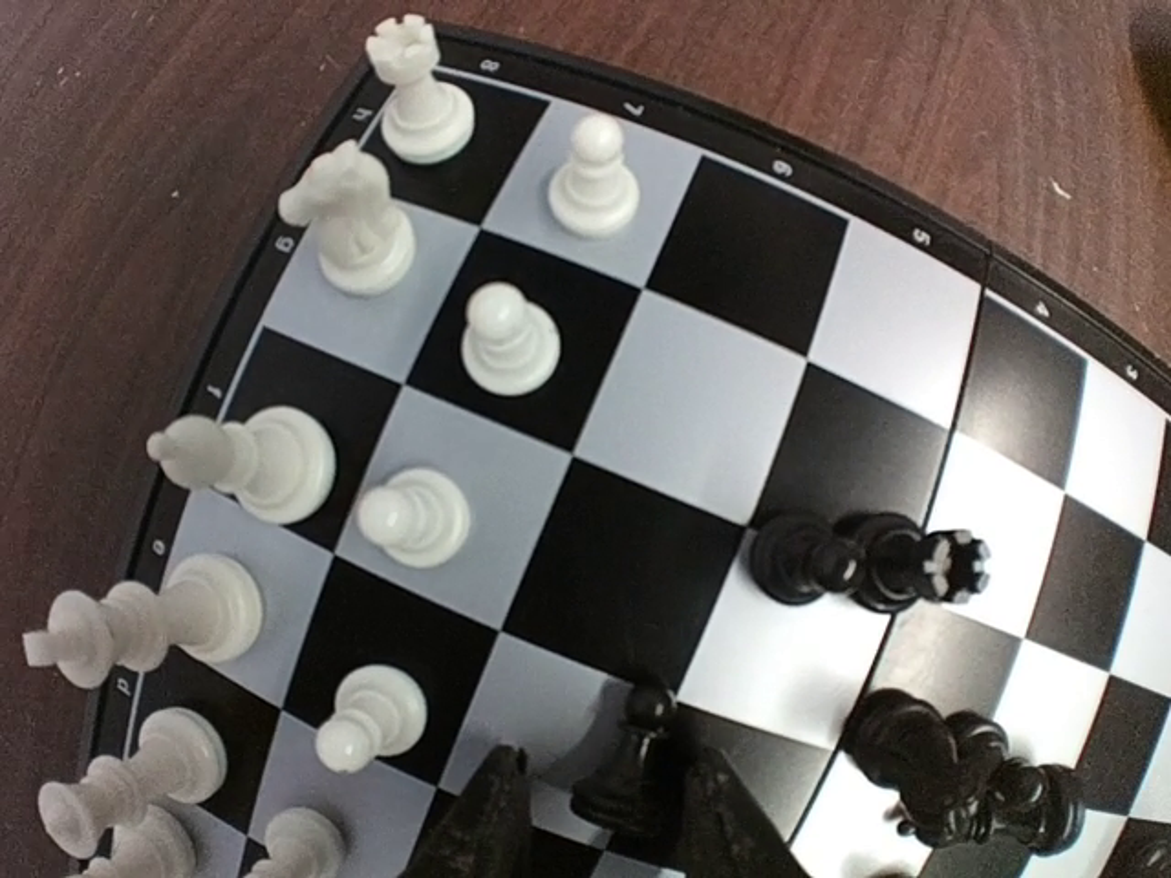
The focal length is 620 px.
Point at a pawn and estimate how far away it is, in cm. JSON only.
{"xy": [515, 364], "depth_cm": 9.5}
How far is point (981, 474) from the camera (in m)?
0.103
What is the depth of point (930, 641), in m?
0.100
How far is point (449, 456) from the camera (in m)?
0.100
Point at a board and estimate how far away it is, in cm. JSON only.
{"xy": [791, 339], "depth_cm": 10.5}
